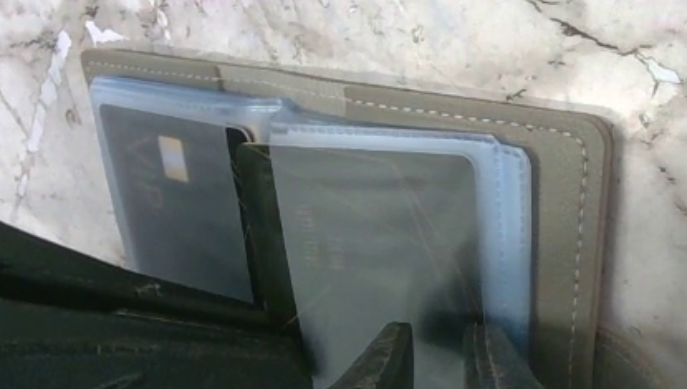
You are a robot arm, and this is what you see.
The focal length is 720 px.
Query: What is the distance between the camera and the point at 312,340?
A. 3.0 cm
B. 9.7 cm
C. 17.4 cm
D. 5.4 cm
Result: C
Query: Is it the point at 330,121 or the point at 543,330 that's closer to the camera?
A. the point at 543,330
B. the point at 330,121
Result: A
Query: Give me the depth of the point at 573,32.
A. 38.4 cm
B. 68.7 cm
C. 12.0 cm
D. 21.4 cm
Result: C
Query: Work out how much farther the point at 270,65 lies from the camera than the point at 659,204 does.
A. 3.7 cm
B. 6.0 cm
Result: B
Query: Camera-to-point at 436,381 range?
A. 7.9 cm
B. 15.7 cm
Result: B
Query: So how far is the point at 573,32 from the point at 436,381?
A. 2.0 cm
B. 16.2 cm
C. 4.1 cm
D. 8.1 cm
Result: D
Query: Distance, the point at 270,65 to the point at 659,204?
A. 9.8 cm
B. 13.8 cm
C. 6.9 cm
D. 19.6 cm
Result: A
